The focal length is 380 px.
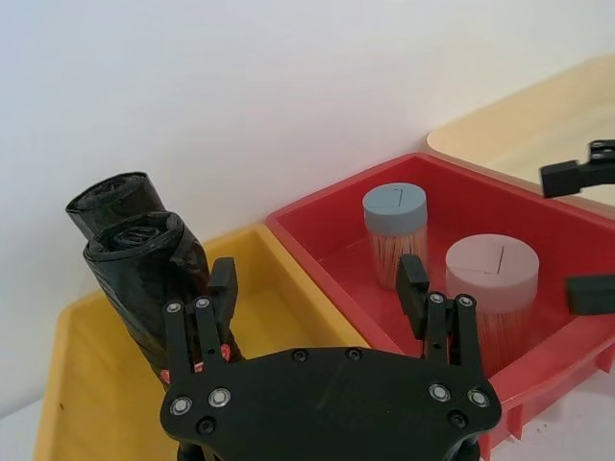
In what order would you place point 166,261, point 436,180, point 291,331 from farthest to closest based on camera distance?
point 436,180 → point 291,331 → point 166,261

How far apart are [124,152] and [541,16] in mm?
492

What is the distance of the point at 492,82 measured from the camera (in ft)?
1.485

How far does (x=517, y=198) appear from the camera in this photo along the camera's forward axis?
31.1 centimetres

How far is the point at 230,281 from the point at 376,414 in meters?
0.086

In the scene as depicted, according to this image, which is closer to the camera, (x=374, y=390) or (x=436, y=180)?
(x=374, y=390)

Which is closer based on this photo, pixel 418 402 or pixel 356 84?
pixel 418 402

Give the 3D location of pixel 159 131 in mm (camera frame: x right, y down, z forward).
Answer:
(-111, -76, 285)

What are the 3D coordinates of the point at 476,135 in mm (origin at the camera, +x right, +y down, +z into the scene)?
(210, -119, 466)

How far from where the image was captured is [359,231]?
0.401 meters

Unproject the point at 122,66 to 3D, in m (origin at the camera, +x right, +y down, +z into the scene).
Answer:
(-0.127, -0.114, 0.259)

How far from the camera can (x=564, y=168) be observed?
187 mm

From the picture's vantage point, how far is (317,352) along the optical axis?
11.3cm

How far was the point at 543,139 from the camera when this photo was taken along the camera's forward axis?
0.520 m

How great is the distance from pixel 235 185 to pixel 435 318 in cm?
23.1

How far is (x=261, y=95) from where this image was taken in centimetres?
31.9

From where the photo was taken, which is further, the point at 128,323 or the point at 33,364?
the point at 33,364

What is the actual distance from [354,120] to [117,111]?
214 millimetres

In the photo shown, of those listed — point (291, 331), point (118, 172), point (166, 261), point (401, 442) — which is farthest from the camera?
point (291, 331)

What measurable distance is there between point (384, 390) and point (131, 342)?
30.0 centimetres

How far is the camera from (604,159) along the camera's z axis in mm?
177

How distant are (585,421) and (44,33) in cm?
40.8

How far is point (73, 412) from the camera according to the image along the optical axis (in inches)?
9.30
